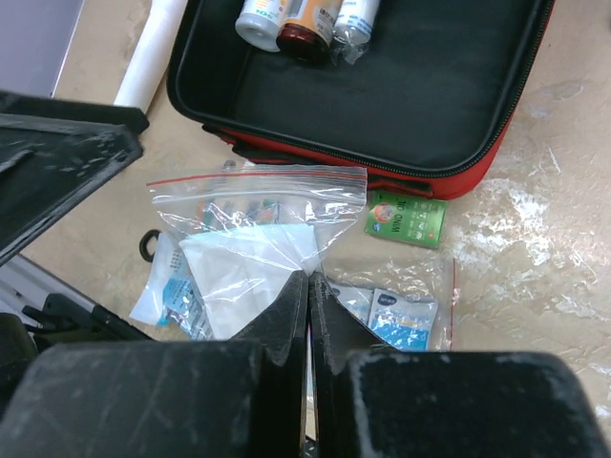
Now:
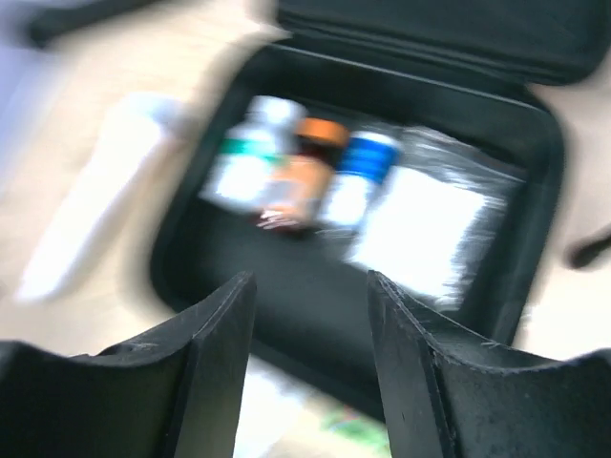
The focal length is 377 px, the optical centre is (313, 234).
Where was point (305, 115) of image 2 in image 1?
out of view
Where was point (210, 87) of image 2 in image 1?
out of view
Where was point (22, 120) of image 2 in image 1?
[65, 30]
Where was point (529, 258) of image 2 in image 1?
out of view
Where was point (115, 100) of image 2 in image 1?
out of view
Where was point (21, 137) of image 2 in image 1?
[66, 44]
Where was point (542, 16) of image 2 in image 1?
out of view
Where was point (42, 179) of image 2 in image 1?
[88, 75]
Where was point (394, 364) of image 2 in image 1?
on the gripper
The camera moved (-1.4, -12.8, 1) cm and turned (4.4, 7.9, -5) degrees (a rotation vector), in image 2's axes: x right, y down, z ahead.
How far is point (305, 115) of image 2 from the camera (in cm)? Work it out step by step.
Same point in image 1: out of view, so can't triangulate
Estimated depth ≈ 35.0 cm
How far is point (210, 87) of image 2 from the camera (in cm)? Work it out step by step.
Same point in image 1: out of view, so can't triangulate
Estimated depth ≈ 39.7 cm
